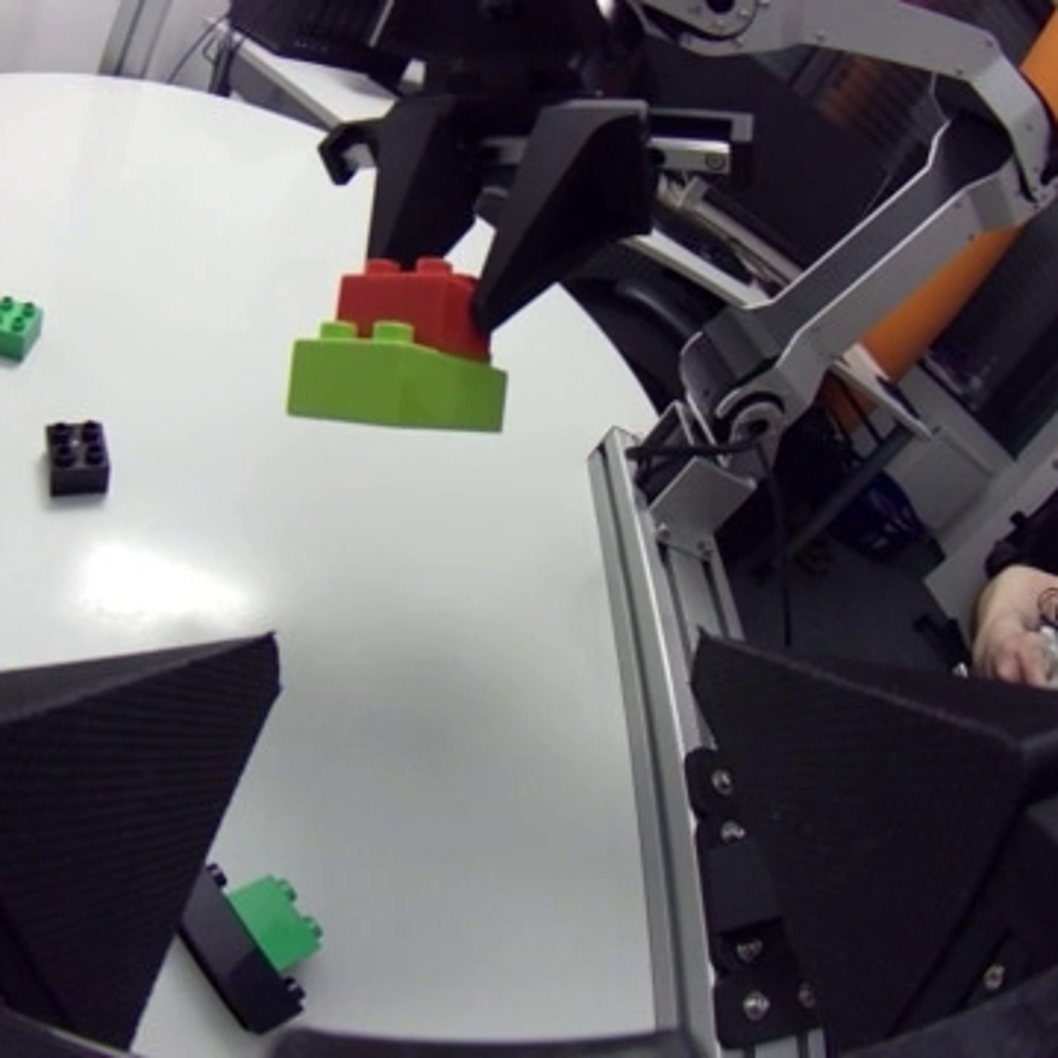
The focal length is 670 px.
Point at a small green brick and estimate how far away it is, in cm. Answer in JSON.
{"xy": [377, 380], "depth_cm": 14.6}
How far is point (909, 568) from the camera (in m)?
2.757
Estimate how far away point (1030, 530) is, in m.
2.017
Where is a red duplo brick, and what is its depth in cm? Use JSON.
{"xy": [424, 295], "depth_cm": 16.0}
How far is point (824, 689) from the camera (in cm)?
6.9
